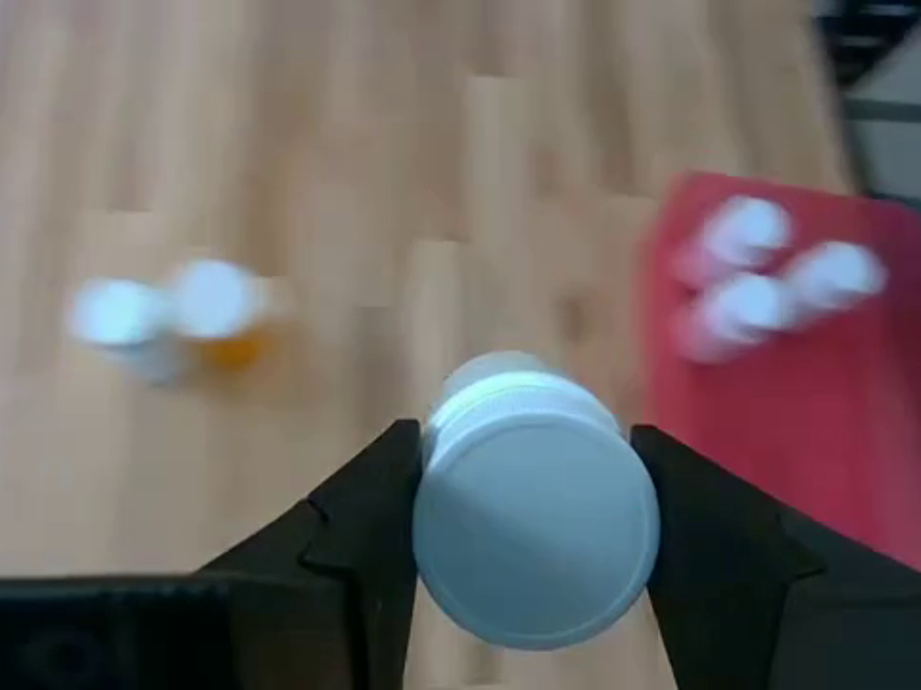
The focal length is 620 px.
**The white-capped pill bottle at 534,522: how wide, in inches? Tell me briefly.**
1.4 in, roughly.

**Please report the distance between the lens and the white-capped pill bottle at 534,522. Answer in inches. Tell me briefly.**
Close to 3.5 in.

